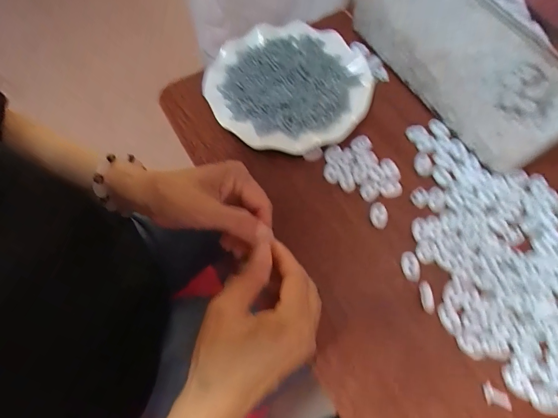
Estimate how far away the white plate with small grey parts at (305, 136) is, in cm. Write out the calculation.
Opposite edges: (202, 88), (374, 88)
Physical size ≈ 20.6 cm
Apparent size = 374 - 202 = 172 px
Focal length ≈ 350 px
Distance = focal length × physical size / apparent size = 350 × 20.6 / 172 = 41.9 cm
